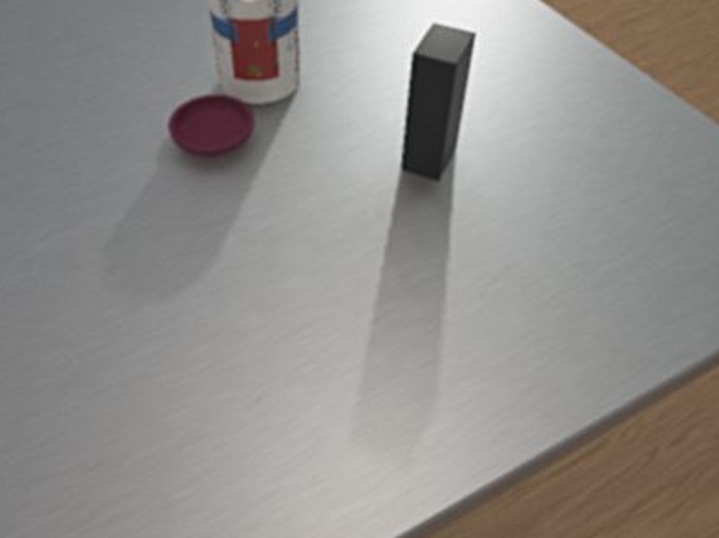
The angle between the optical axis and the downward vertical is 38°.
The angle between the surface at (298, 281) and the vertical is 90°.
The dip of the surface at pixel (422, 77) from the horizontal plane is 90°.
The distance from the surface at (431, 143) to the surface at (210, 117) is 8 inches.
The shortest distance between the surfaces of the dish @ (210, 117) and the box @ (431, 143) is 5 inches.
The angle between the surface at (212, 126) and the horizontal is 0°.
